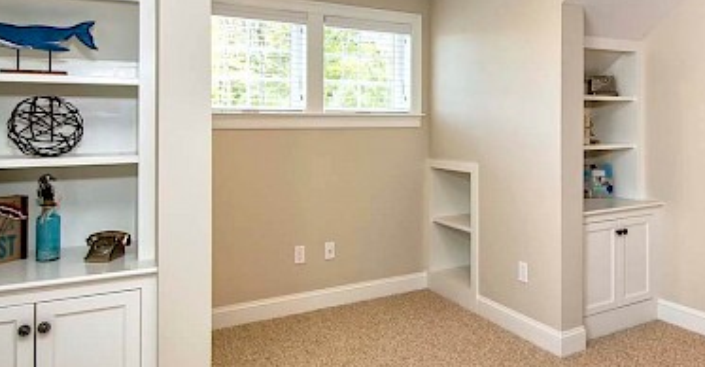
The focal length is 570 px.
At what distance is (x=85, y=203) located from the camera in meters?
2.65

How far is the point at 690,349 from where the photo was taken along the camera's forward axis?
296 cm

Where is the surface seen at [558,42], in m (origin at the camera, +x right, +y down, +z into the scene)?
(1.12, -0.77, 2.91)

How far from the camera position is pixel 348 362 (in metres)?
3.13

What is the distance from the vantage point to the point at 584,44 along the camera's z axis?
126 inches

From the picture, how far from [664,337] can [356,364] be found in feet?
5.90

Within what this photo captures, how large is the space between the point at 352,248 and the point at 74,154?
6.73ft

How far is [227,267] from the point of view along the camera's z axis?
377cm

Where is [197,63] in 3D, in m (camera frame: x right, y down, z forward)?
(-0.55, -0.44, 2.15)

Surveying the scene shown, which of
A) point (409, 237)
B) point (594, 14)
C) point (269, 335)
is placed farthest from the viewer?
point (409, 237)

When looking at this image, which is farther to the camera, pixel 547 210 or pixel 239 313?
pixel 239 313

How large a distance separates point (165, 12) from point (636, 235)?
9.45ft

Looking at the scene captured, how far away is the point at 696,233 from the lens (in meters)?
3.18

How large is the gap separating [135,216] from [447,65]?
7.58 ft

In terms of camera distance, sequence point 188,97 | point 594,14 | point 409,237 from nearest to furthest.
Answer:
point 188,97
point 594,14
point 409,237

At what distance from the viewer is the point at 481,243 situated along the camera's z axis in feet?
12.1

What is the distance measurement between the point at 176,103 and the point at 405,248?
2.53 metres

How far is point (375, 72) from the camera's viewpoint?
4.17 m

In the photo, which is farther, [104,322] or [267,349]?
[267,349]

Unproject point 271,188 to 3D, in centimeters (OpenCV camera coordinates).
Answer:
(-51, 2, 385)

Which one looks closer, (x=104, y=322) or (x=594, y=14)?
(x=104, y=322)

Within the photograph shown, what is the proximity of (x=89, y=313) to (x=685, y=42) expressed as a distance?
3319mm

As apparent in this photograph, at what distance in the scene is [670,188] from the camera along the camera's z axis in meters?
3.33
